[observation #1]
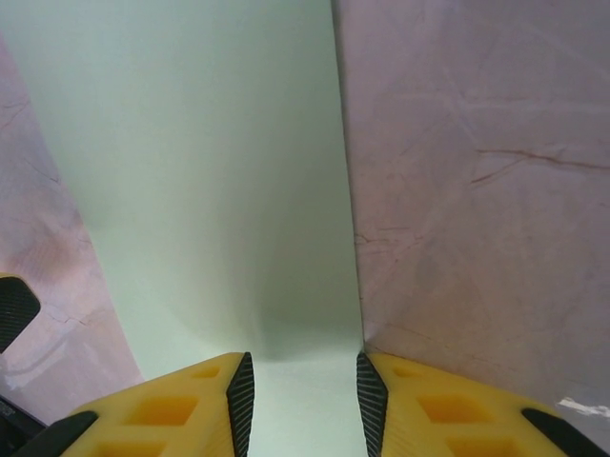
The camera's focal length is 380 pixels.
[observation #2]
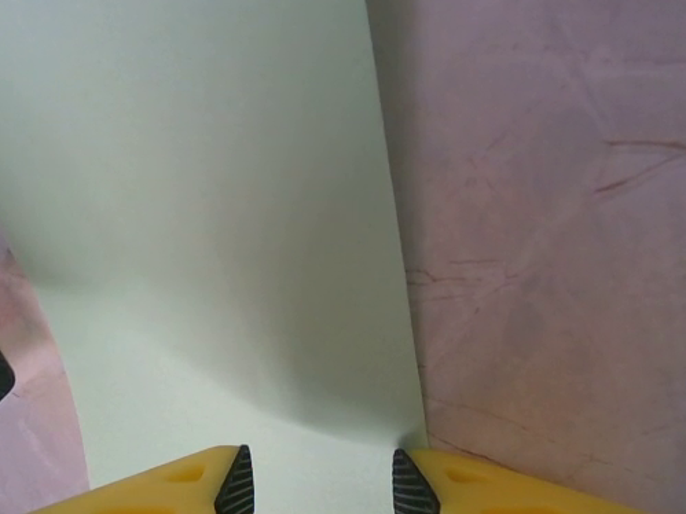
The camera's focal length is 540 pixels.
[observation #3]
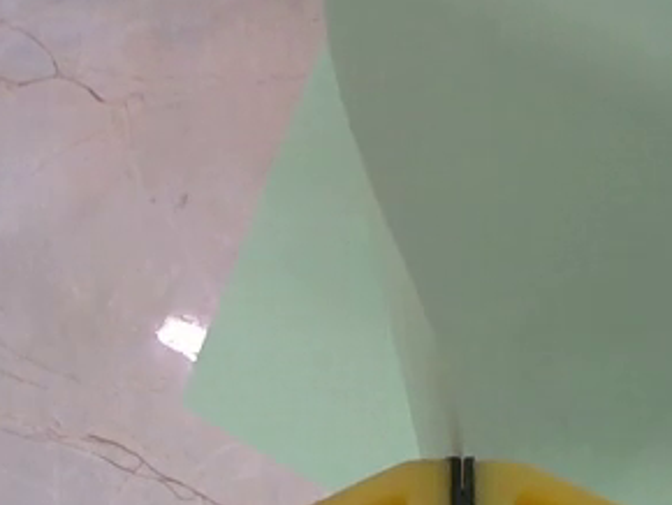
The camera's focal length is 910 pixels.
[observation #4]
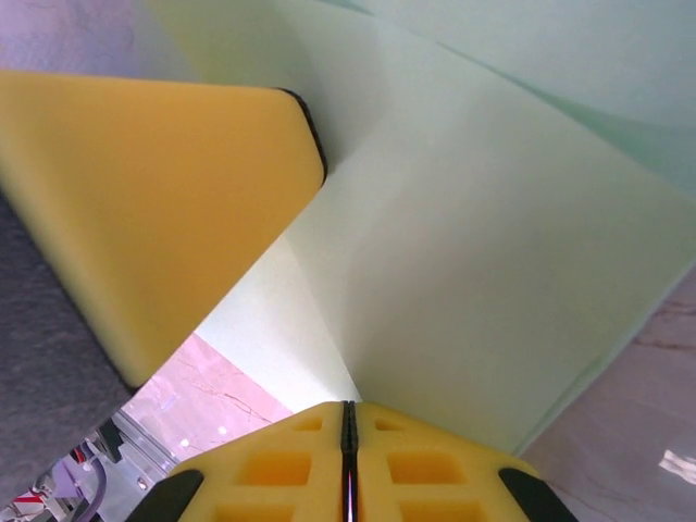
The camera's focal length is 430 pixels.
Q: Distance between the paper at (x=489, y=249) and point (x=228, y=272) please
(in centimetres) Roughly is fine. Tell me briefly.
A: About 4 cm.
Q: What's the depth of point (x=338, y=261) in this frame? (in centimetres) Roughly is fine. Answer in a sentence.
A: I'd estimate 8 cm.
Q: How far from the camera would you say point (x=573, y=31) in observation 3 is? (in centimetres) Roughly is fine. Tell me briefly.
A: Roughly 15 cm from the viewpoint.
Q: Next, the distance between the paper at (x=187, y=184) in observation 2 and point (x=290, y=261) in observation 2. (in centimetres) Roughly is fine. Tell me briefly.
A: Looks like 2 cm.
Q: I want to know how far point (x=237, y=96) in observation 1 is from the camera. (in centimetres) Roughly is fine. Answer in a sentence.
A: The camera is 7 cm from point (x=237, y=96) in observation 1.
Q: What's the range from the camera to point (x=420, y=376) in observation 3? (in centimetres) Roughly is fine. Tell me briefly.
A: 16 cm from the camera.
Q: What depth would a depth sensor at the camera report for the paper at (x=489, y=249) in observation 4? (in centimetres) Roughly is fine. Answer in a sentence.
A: That's 6 cm.
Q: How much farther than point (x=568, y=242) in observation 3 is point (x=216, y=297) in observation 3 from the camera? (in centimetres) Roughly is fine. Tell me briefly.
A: Roughly 3 cm farther from the camera.
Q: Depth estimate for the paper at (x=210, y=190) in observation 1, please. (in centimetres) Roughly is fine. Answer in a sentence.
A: It's 9 cm away.
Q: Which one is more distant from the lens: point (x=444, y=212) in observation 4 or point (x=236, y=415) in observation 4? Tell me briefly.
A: Point (x=236, y=415) in observation 4, I'd say.
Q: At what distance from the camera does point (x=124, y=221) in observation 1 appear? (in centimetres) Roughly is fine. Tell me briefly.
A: Estimated at 11 cm.
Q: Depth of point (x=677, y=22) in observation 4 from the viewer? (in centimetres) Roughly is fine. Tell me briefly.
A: Around 4 cm.
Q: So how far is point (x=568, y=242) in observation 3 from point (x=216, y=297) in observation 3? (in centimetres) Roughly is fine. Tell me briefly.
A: 7 cm
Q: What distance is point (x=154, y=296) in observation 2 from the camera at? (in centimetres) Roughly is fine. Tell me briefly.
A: Estimated at 10 cm.
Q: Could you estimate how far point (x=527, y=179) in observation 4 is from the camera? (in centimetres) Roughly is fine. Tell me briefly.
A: Estimated at 5 cm.
